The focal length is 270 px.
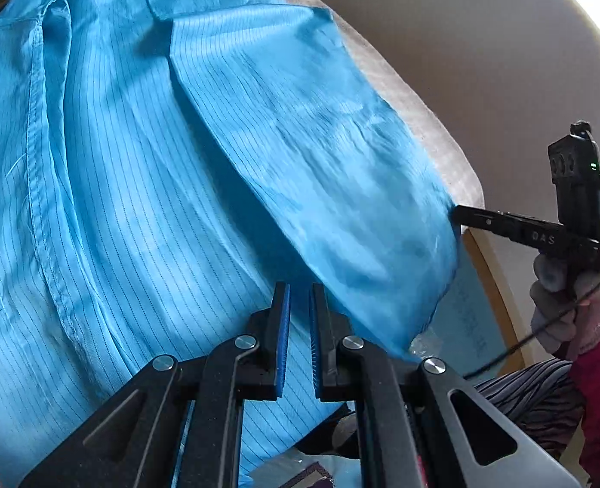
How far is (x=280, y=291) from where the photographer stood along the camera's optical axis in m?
0.111

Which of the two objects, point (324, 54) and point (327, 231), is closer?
point (327, 231)

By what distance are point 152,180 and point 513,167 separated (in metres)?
1.010

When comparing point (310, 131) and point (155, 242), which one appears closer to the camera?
point (155, 242)

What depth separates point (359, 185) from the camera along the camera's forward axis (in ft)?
0.579

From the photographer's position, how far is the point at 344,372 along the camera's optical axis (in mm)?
71

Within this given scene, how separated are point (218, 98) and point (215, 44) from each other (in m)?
0.068

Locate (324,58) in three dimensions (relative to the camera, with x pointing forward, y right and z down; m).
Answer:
(0.219, 0.025, -0.186)

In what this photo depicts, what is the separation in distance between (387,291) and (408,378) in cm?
9.8

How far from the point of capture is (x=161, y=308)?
10.7 centimetres

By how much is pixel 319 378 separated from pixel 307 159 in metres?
0.135

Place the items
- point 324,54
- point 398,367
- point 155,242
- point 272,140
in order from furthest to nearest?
point 324,54 > point 272,140 > point 155,242 > point 398,367

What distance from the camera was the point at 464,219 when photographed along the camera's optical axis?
0.655 ft

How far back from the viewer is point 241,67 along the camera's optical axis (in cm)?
17.2

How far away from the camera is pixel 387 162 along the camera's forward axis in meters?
0.192

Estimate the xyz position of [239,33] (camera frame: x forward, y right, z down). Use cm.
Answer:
(17.8, -5.5, -18.8)

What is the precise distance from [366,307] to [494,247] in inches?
41.27

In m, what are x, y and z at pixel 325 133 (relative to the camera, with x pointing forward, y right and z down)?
(0.179, 0.018, -0.080)

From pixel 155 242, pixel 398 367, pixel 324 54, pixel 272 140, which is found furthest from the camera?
pixel 324 54

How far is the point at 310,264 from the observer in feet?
0.461

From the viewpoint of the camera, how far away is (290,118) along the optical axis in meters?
0.172

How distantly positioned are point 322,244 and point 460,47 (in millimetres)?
927
